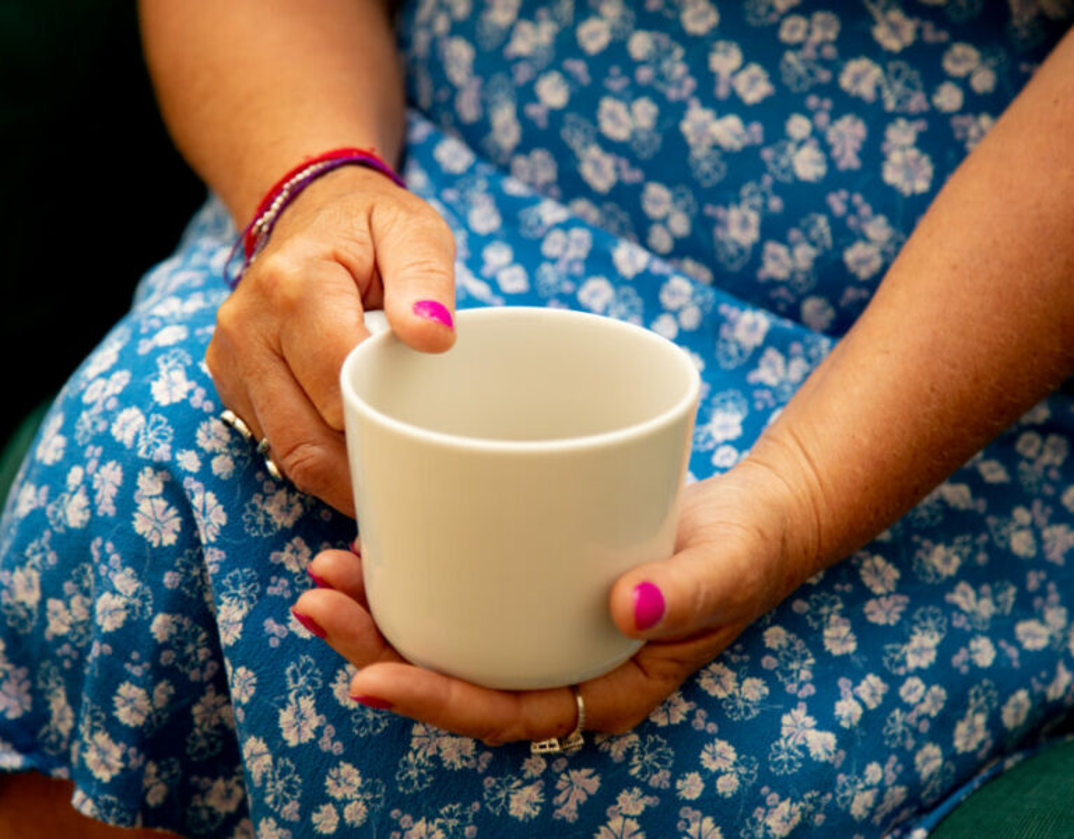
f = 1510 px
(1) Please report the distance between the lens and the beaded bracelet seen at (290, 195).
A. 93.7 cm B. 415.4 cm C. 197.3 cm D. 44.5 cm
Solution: D.
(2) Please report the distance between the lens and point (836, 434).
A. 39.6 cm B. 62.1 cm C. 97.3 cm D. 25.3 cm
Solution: A.
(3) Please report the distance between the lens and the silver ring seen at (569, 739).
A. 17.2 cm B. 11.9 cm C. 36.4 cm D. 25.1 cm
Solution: C.
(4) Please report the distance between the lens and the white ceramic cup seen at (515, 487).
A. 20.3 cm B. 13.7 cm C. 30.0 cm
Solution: C.
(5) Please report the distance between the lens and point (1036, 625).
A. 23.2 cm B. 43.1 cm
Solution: B.
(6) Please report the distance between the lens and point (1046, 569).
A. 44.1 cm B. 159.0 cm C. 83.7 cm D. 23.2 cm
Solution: A.
